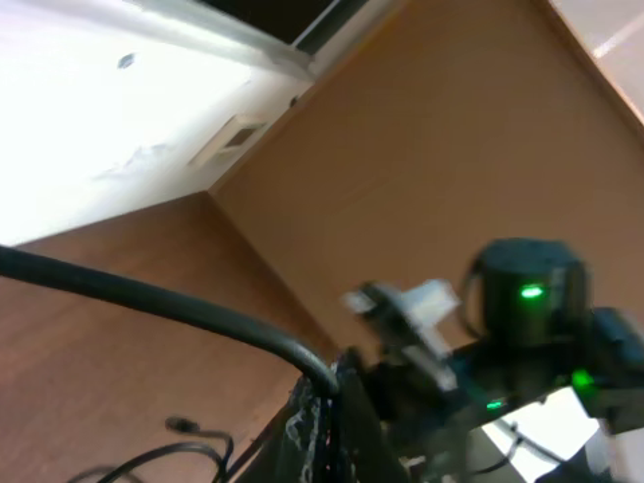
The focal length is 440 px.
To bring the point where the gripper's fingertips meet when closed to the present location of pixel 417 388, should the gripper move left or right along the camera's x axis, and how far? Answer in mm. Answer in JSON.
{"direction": "right", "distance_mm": 60}

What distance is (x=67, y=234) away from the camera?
672 mm

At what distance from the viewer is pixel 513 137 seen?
2.719ft

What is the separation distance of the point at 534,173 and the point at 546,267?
0.631 m

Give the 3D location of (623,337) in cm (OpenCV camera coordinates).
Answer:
(21.5, 6.9, 30.1)

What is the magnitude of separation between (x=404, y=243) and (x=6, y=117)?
0.735 meters

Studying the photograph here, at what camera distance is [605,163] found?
0.786 metres

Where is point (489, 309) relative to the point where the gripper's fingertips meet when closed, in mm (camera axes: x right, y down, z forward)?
(116, 14, 208)

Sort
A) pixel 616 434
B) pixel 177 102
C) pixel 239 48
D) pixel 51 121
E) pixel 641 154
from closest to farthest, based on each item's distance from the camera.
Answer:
pixel 616 434 → pixel 51 121 → pixel 177 102 → pixel 239 48 → pixel 641 154

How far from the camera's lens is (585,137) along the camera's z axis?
0.788 metres

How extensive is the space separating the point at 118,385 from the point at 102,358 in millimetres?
42

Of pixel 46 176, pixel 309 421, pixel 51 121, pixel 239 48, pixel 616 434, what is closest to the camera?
pixel 309 421

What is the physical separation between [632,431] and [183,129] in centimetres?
62.6

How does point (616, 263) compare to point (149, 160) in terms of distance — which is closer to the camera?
point (149, 160)

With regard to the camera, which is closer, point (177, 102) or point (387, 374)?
point (387, 374)

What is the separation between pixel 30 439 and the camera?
0.468 meters

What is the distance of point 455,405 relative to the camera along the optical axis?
0.270 meters

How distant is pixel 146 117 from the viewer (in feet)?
1.773

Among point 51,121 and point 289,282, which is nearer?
point 51,121

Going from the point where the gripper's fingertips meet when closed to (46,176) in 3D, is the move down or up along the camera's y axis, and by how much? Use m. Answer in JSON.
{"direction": "up", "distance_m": 0.108}

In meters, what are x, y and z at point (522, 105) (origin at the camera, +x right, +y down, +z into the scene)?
(0.382, -0.259, 0.812)

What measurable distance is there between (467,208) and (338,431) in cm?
87.7

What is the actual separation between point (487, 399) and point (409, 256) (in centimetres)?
66.5

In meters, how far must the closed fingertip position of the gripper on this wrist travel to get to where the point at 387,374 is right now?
0.222

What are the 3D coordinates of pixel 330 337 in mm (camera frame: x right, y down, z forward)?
(22, 233, 1060)

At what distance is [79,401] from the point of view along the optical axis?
530mm

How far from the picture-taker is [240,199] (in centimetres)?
103.6
